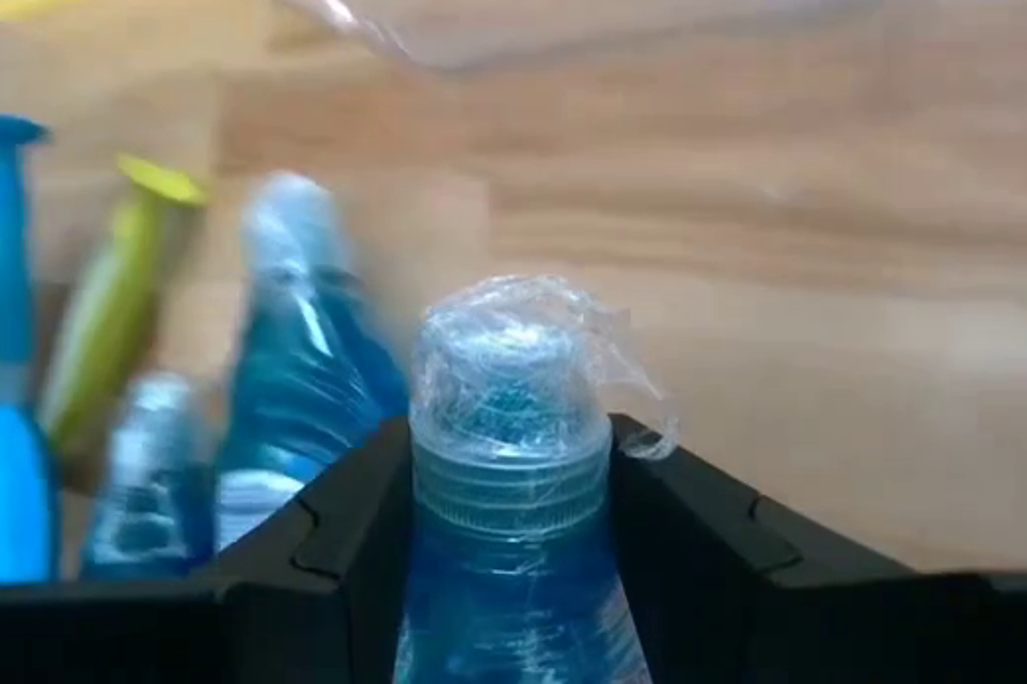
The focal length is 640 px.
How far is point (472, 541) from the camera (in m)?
0.088
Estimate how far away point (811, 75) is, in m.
0.147
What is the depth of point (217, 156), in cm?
24.0
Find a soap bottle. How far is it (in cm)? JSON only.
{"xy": [316, 387], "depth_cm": 19.1}
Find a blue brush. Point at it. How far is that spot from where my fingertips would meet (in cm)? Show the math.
Where the fingertips would meet: at (516, 436), depth ≈ 10.9 cm
Blue brush: at (0, 316), depth ≈ 24.6 cm
Ahead = object depth - fingertip depth = 24.6 - 10.9 = 13.7 cm
Right of the fingertips ≈ -18.6 cm
Down from the fingertips ≈ -2.3 cm
Straight-line distance = √(ahead² + right² + down²) = √(13.7² + (-18.6)² + (-2.3)²) = 23.2 cm
